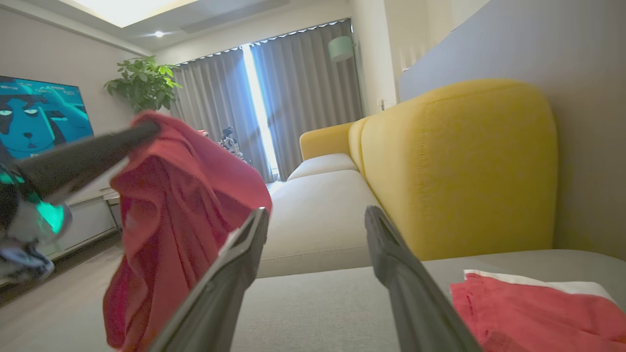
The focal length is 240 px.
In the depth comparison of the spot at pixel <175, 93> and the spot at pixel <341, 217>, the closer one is the spot at pixel <341, 217>.
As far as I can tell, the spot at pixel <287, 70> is 3.5 m from the camera.
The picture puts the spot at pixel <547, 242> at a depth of 0.5 m.
